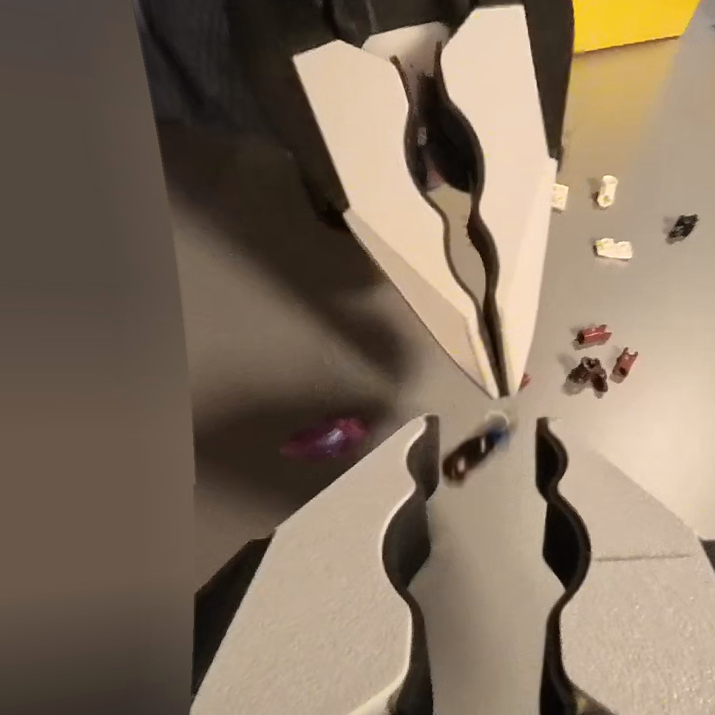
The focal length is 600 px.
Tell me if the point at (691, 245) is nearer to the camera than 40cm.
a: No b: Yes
b
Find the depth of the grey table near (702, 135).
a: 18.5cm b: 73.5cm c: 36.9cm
c
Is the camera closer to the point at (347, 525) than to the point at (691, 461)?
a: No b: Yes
b
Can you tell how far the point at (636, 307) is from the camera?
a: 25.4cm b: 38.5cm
a
